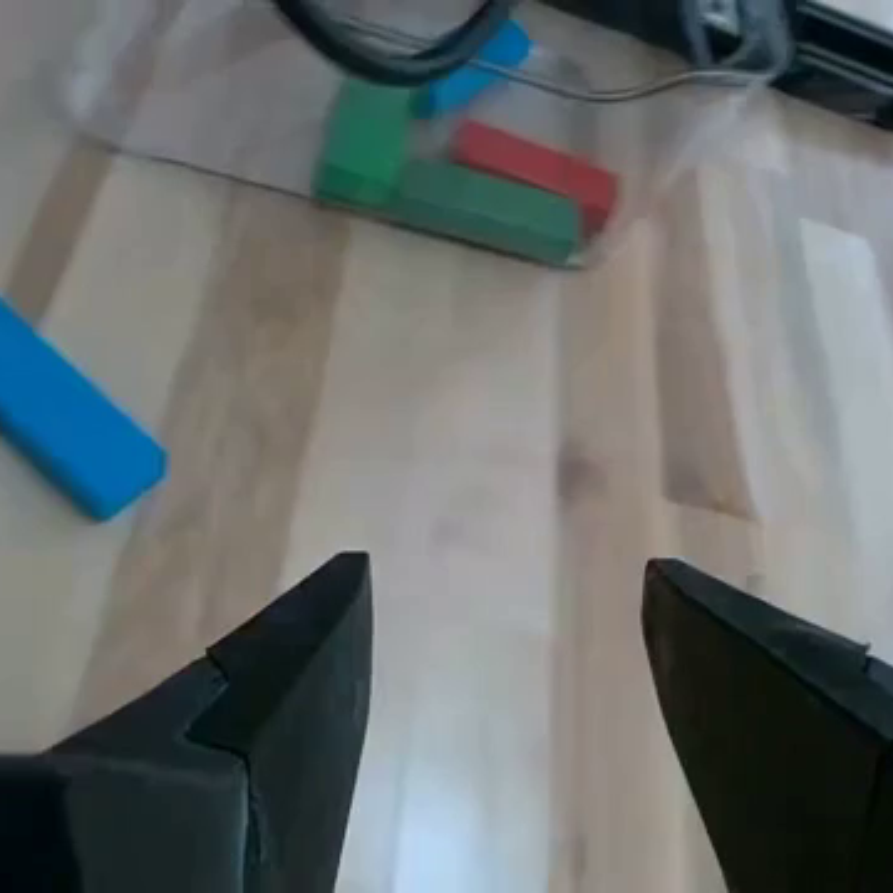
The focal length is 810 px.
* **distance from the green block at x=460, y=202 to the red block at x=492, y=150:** 0.034 m
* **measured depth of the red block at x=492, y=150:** 0.334 m
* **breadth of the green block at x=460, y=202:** 0.028 m
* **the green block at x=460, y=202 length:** 0.077 m
